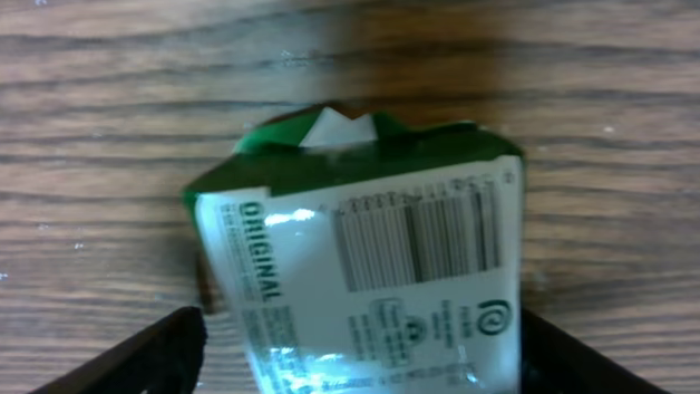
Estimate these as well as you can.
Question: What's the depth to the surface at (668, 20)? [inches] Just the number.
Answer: 2.6

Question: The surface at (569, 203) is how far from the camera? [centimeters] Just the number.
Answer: 8.3

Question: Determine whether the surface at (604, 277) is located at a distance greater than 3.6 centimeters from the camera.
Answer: yes

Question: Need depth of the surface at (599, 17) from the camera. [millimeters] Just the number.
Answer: 67

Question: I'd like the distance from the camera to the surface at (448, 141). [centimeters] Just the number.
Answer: 6.6

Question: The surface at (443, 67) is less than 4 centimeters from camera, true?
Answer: no

